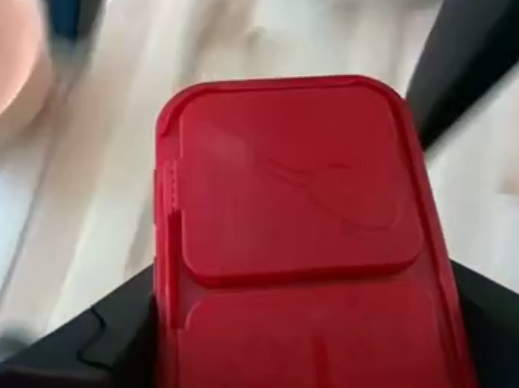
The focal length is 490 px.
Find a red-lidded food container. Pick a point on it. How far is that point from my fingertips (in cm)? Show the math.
Where the fingertips would meet: at (293, 264), depth: about 11.0 cm
Red-lidded food container: at (306, 250), depth: about 7.4 cm
Ahead = object depth - fingertip depth = 7.4 - 11.0 = -3.6 cm
Right of the fingertips: about -0.1 cm
Down from the fingertips: about -0.8 cm
Total distance = sqrt(ahead^2 + right^2 + down^2) = sqrt((-3.6)^2 + (-0.1)^2 + (-0.8)^2) = 3.7 cm
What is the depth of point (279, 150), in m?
0.081
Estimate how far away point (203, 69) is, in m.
0.418
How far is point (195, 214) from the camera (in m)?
0.077
